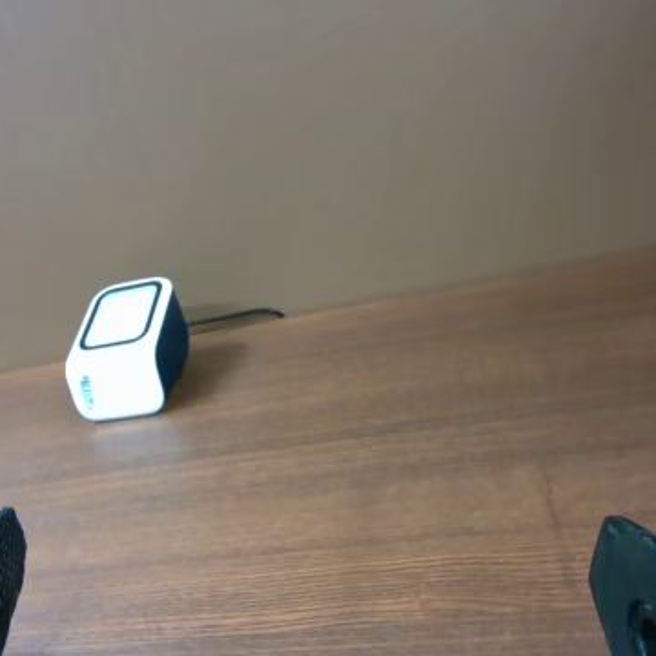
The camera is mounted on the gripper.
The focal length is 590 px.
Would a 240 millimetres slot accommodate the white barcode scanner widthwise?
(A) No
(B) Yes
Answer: B
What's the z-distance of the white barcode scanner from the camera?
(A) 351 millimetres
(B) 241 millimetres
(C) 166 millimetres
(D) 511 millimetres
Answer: D
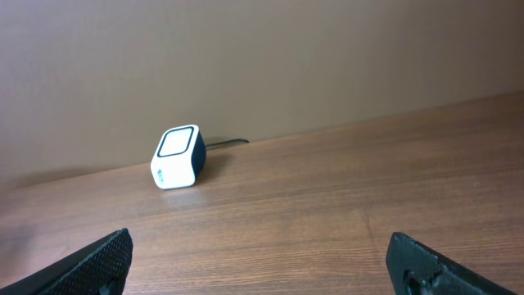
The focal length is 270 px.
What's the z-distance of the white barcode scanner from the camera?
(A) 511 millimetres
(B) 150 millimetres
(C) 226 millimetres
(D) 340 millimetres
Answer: A
